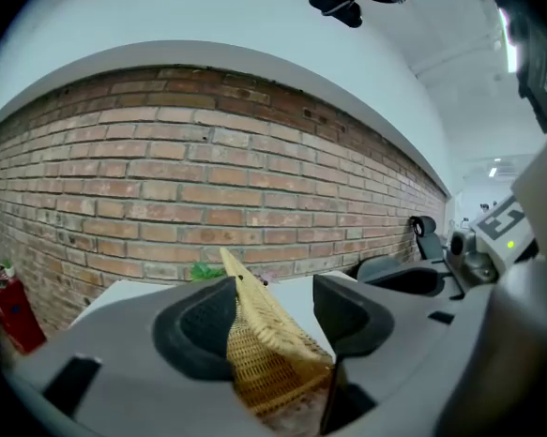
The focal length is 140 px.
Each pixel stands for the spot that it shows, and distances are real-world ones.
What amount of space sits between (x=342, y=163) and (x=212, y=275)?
1.949 feet

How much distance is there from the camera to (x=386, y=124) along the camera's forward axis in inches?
17.65

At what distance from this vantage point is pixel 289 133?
1.395 ft

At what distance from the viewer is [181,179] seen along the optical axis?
334 mm

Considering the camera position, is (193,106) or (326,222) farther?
(326,222)

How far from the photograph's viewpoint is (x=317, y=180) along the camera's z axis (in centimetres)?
48.2

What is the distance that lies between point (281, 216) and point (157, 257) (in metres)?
0.386

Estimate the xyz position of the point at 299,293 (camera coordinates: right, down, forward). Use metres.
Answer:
(0.077, 0.224, 0.395)

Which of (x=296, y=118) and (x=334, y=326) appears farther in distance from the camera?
(x=296, y=118)

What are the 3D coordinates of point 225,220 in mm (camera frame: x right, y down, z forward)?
(-134, 7, 387)

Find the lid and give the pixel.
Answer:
(265, 331)

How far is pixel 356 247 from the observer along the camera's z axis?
0.583 meters

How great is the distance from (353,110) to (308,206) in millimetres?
437

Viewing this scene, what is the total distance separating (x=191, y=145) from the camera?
33.2 cm

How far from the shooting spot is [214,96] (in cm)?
32.8

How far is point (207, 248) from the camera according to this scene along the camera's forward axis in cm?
37.6

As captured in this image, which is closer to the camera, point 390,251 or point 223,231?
point 223,231

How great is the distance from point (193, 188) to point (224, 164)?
4.23 inches
